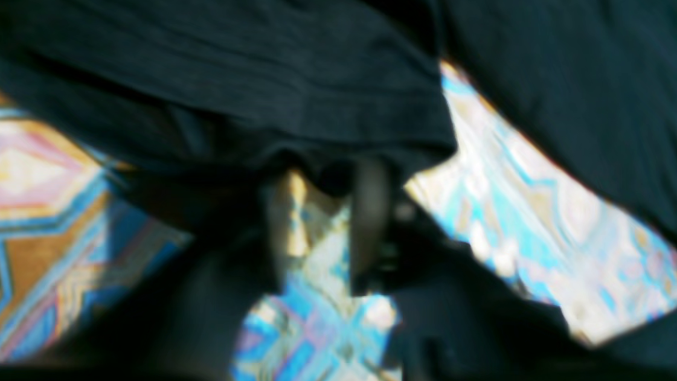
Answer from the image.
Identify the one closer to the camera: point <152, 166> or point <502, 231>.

point <152, 166>

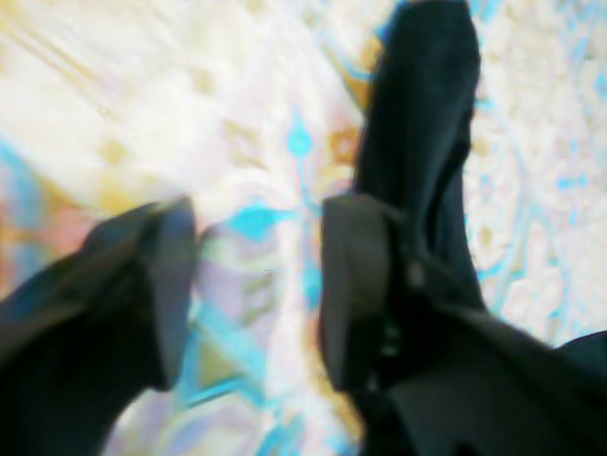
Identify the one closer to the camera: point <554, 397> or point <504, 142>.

point <554, 397>

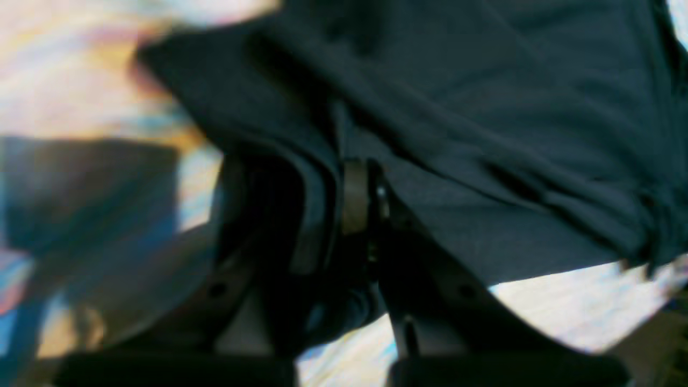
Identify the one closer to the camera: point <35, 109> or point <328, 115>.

point <35, 109>

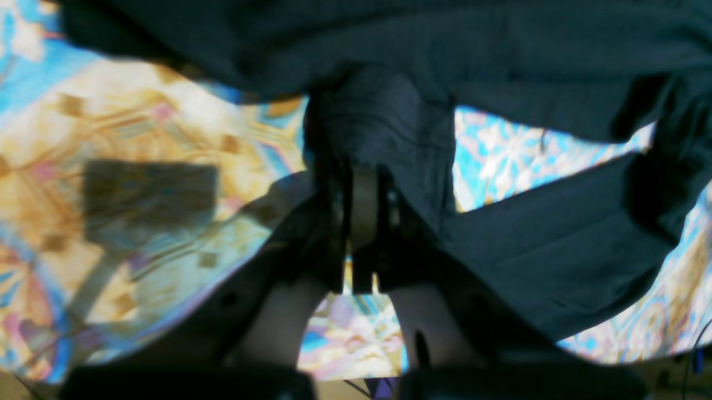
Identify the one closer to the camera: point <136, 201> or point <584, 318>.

point <136, 201>

